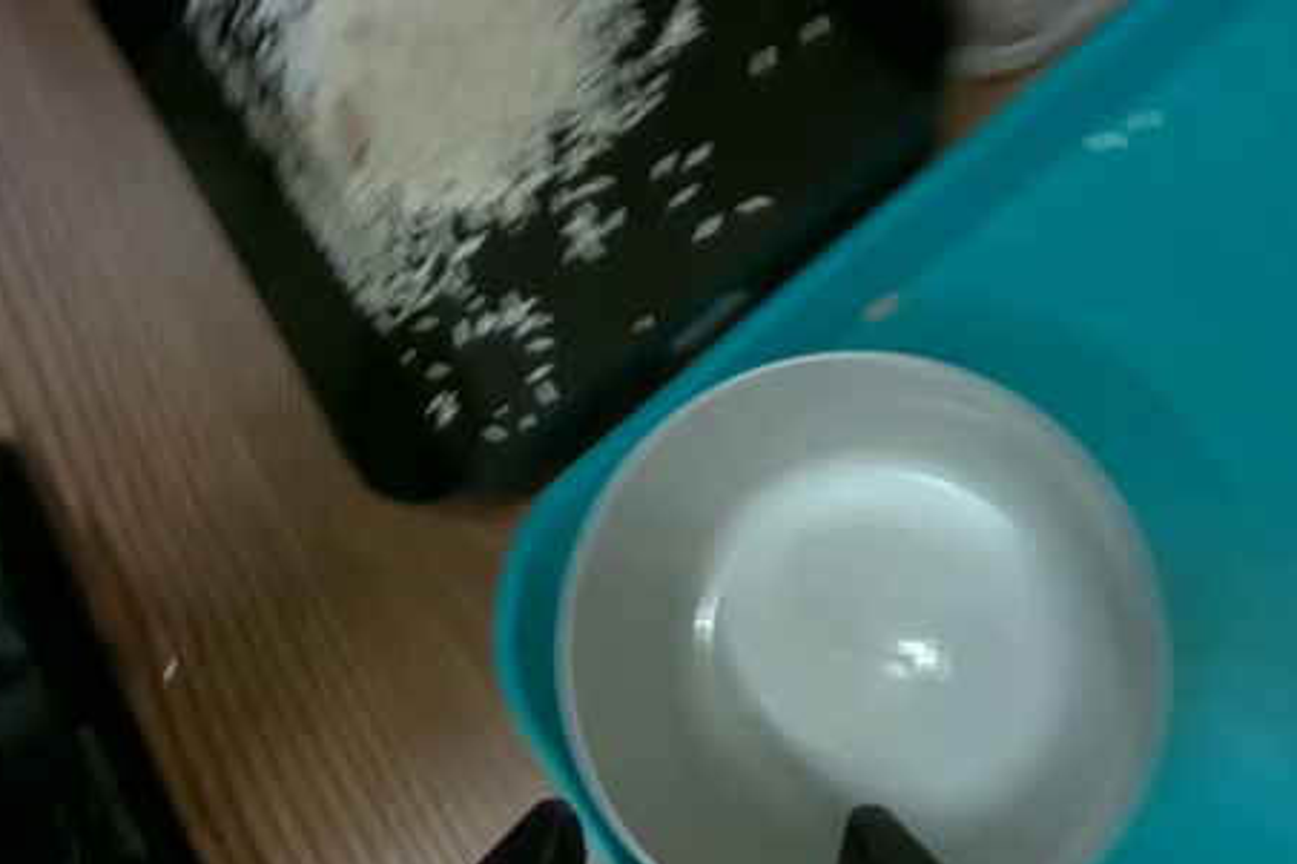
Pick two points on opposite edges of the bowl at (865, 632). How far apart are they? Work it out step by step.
Physical span ≈ 12.0 cm
Opposite edges: (564, 694), (1157, 603)
Span in pixels = √((1157 - 564)² + (694 - 603)²) = 600 px
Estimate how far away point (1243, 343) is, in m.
0.215
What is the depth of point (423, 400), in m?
0.285
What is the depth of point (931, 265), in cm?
24.1
